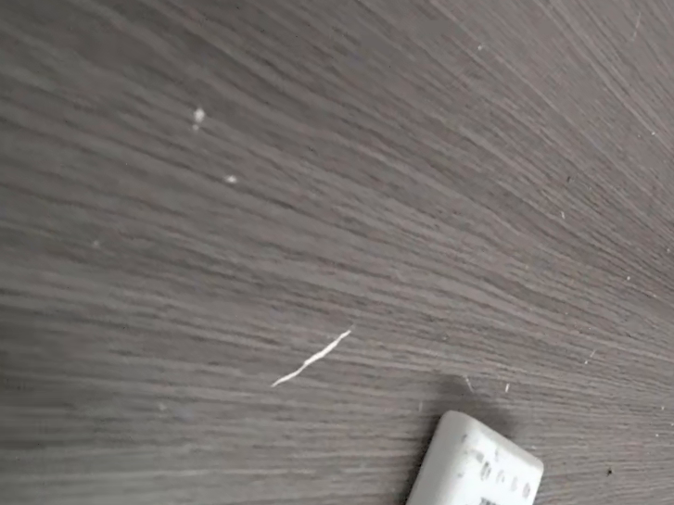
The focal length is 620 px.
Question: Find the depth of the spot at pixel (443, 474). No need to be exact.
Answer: 172 mm.

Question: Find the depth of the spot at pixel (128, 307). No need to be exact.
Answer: 129 mm.

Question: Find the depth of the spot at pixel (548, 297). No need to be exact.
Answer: 219 mm.

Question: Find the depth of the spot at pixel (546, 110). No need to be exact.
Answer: 206 mm.

